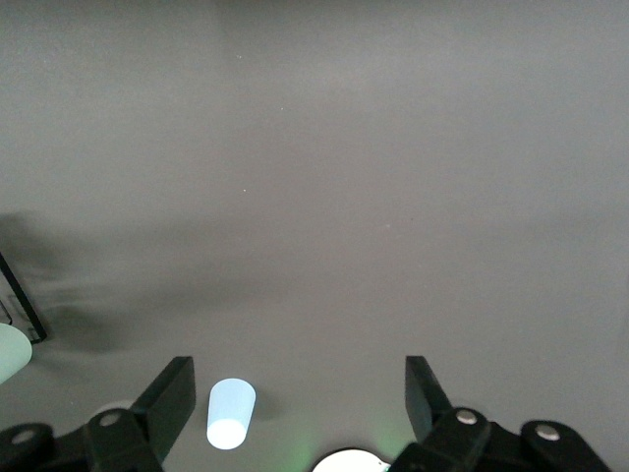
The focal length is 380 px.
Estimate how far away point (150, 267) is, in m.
0.555
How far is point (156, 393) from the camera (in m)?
0.122
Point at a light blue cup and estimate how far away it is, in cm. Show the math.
Position in the image: (232, 395)
Endpoints: (224, 448), (235, 378)
Size in pixels = sqrt((235 - 224)^2 + (448 - 378)^2) = 71 px
Actual size ≈ 10.5 cm
Depth = focal length * actual size / size in pixels = 380 * 10.5 / 71 = 56.2 cm
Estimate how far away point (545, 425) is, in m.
0.100
